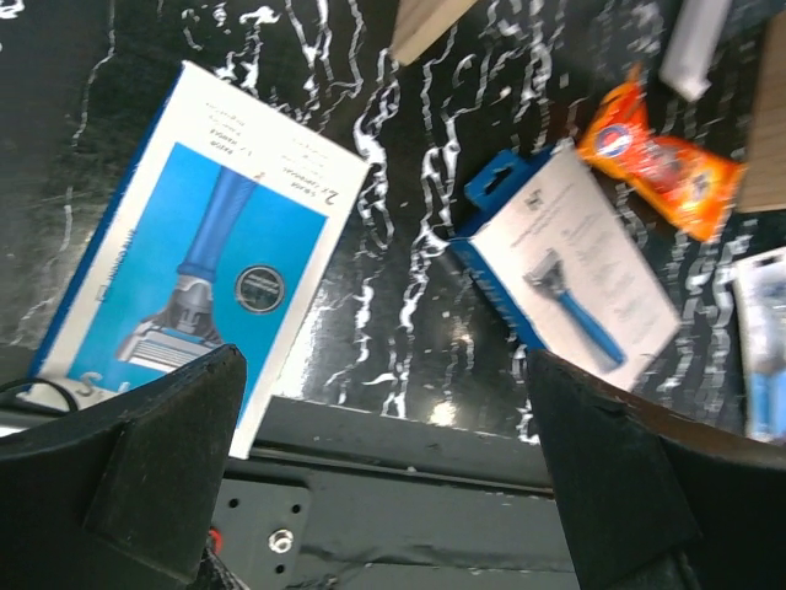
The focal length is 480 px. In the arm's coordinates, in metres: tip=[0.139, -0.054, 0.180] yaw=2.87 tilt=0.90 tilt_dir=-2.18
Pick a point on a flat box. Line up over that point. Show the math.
Flat box: at (197, 295)
Going straight down, the gripper lands at: (297, 322)
Error right in the image ≈ -0.054 m
Error up in the image ≈ 0.016 m
Image right, in the arm's axes = (cos(yaw), sin(yaw)) = (cos(2.87), sin(2.87)) = (-0.963, 0.268)
Image up, in the arm's axes = (-sin(yaw), cos(yaw)) = (-0.268, -0.963)
Move = error right × image right + error up × image up = -0.054 × (-0.963, 0.268) + 0.016 × (-0.268, -0.963) = (0.048, -0.030) m
Goal = tip + move = (0.139, -0.054) + (0.048, -0.030) = (0.187, -0.084) m
Length of the move = √(0.048² + (-0.030)²) = 0.057 m
Lined up to begin with (within 0.02 m)? 0.057 ≥ 0.02, so no
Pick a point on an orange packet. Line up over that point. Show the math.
Orange packet: at (657, 154)
Going straight down, the gripper lands at: (297, 322)
Error right in the image ≈ 0.287 m
Error up in the image ≈ 0.130 m
Image right, in the arm's axes = (cos(yaw), sin(yaw)) = (cos(2.87), sin(2.87)) = (-0.963, 0.268)
Image up, in the arm's axes = (-sin(yaw), cos(yaw)) = (-0.268, -0.963)
Move = error right × image right + error up × image up = 0.287 × (-0.963, 0.268) + 0.130 × (-0.268, -0.963) = (-0.311, -0.048) m
Goal = tip + move = (0.139, -0.054) + (-0.311, -0.048) = (-0.172, -0.102) m
Length of the move = √((-0.311)² + (-0.048)²) = 0.315 m
Lined up to begin with (within 0.02 m)? 0.315 ≥ 0.02, so no
